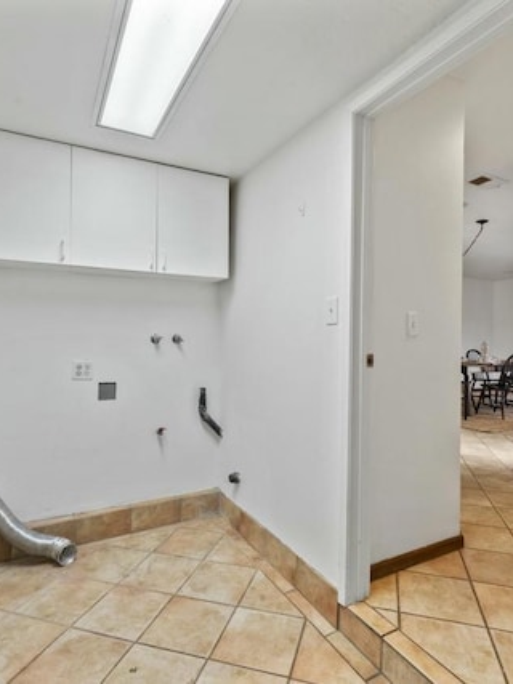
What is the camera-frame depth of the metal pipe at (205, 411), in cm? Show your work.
Edges: (199, 387), (219, 438)
Physical size parallel to the image plane ≈ 36.7 cm
Size in the image = √((219 − 199)² + (438 − 387)²) = 55 px
Focal length ≈ 420 px
Distance = focal length × physical size / size in the image = 420 × 36.7 / 55 = 280.3 cm
